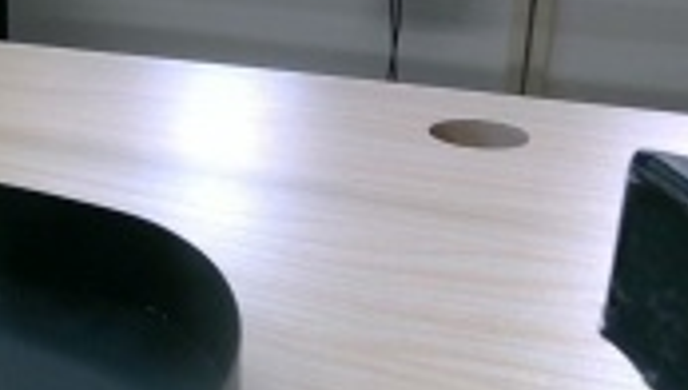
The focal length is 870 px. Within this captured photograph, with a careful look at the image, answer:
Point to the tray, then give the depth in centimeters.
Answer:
(153, 324), 25.0 centimeters

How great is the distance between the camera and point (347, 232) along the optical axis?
33.7 cm

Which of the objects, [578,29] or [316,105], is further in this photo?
[578,29]

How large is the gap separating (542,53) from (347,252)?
121.9cm

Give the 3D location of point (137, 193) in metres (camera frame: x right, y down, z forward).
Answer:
(-0.089, -0.001, 0.362)

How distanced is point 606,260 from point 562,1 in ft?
3.900

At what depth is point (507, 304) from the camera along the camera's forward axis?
0.292 meters

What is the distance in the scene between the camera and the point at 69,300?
26.3 centimetres

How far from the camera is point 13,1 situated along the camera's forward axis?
5.784ft

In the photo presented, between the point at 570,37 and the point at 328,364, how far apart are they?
1290 mm

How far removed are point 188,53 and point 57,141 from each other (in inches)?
50.26

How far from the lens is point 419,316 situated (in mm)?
281

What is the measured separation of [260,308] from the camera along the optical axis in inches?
10.97

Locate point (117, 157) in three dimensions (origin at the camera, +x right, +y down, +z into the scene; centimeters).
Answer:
(-10.9, -1.8, 40.3)

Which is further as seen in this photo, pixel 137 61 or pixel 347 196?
pixel 137 61

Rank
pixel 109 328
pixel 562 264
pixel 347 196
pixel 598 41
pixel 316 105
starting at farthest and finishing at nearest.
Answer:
pixel 598 41, pixel 316 105, pixel 347 196, pixel 562 264, pixel 109 328

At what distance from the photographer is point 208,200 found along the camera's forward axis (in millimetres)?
357

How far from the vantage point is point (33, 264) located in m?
0.272
